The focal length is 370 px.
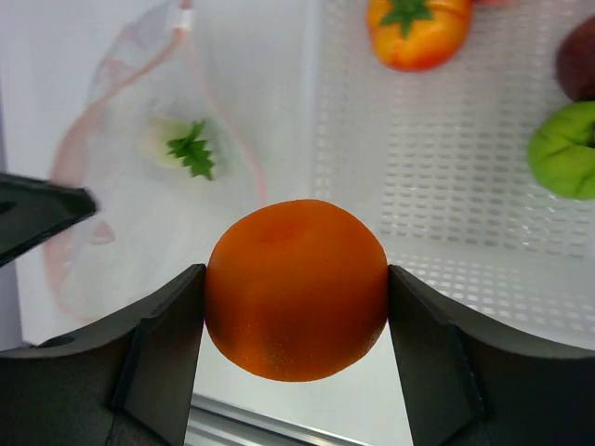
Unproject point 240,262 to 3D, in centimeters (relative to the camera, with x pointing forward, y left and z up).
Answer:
(12.3, 2.1, -1.2)

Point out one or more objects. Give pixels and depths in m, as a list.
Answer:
- perforated tray (446, 214): 0.336 m
- orange (296, 279): 0.116 m
- green fruit (562, 149): 0.240 m

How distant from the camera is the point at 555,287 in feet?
1.001

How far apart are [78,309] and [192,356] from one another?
23.40 inches

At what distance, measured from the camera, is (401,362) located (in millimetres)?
125

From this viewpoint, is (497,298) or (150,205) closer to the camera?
(497,298)

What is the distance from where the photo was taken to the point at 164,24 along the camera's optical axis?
1.520 feet

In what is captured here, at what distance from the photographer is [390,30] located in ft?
0.910

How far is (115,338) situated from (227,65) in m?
0.415

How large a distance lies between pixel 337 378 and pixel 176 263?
0.847 feet

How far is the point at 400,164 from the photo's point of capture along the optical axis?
0.349 metres

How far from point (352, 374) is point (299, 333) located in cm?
31.5

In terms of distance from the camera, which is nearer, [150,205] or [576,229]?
[576,229]

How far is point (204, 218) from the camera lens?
0.464 metres

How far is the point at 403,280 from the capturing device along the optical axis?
0.407 feet

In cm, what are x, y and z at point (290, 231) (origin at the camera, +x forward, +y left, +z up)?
(12.7, 0.4, -0.2)

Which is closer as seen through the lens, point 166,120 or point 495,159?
point 495,159

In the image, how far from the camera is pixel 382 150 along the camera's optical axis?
0.356m
